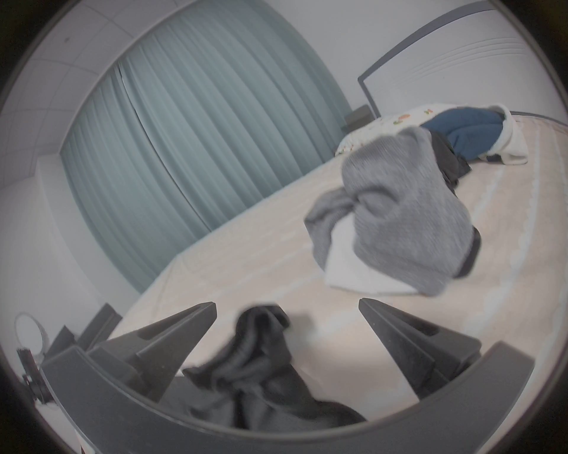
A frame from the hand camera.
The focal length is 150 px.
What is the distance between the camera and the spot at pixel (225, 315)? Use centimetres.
The spot at pixel (225, 315) sits about 20.8 centimeters away.
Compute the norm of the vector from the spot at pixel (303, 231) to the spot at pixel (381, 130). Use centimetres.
About 57.7 centimeters, straight-line.
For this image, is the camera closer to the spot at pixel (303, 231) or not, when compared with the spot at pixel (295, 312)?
No.
